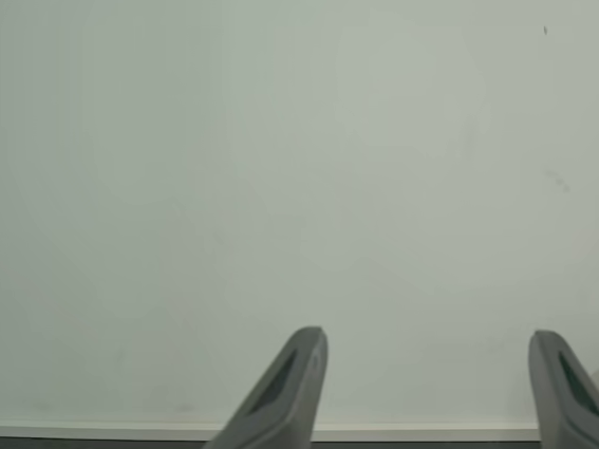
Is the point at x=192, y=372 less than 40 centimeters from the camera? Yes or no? no
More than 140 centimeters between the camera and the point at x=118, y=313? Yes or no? no
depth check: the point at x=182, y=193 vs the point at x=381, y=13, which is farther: the point at x=182, y=193
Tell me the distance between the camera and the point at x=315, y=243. 65.3 centimeters
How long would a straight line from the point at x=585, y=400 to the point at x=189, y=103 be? 60.9 centimeters
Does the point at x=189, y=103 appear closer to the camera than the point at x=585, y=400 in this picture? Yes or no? no
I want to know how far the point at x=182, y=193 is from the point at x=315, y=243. 16.9 centimeters
